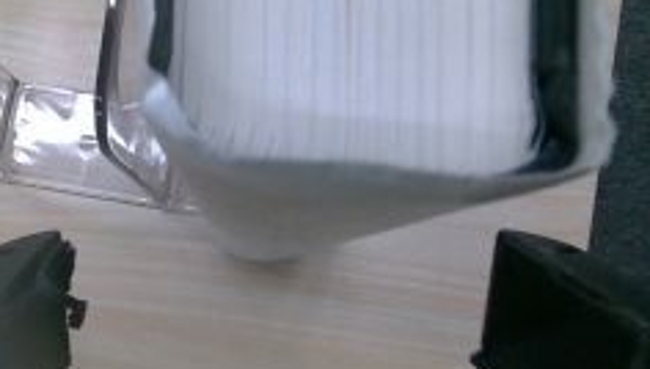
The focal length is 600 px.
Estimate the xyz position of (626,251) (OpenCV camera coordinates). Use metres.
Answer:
(0.456, 0.107, 1.003)

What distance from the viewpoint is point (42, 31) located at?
269mm

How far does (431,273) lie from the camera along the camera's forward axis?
26.9cm

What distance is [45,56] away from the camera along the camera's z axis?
26.8cm

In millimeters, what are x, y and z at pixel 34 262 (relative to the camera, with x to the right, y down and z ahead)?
(-42, 11, 81)

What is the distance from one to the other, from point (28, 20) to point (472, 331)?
246 millimetres

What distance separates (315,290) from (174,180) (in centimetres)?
8.0

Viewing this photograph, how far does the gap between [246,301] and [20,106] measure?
13.9 centimetres

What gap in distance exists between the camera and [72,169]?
0.857 ft

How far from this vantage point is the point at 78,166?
26.2 cm

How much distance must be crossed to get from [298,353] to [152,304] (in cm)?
6.8

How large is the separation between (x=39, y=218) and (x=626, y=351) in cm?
24.5

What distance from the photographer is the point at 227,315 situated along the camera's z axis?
258 mm

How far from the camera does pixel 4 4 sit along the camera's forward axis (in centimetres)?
26.9

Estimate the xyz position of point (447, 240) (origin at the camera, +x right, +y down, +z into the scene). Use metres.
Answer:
(0.052, 0.025, 0.272)

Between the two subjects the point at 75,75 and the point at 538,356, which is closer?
the point at 538,356

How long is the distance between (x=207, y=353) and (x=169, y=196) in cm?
7.2

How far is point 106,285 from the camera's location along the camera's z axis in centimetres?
25.5

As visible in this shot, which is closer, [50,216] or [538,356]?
[538,356]

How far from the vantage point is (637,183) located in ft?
3.346
